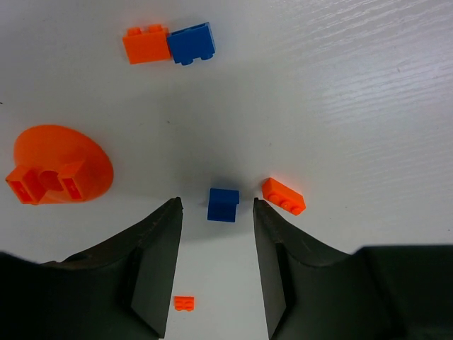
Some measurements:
[request] Suppose a bug flipped the camera feed horizontally. Would the small blue plastic brick @ (192, 42) then show up to the left or right of the orange-red lego @ (276, 193)?
[reply] right
[request] If the image were flipped top to bottom before planning, on which side, left or right, would the orange brick @ (146, 46) appear?
[reply] left
[request] If a text caption were centered exactly between the small blue lego @ (224, 201) and the orange brick @ (146, 46), on which side of the caption would the orange brick @ (146, 46) be: left or right?
[reply] left
[request] If the orange container @ (61, 166) were tagged 'small' and the small blue lego @ (224, 201) tagged 'large', would the tags be wrong?
[reply] yes
[request] If detections are sorted by top-left-origin y in descending order, which comes first, the orange-red lego @ (276, 193) or the orange brick @ (146, 46)?
[reply] the orange-red lego
[request] Would making a life-size cutout of the small blue plastic brick @ (192, 42) as large as the orange container @ (61, 166) really is require scaling it down?
[reply] no
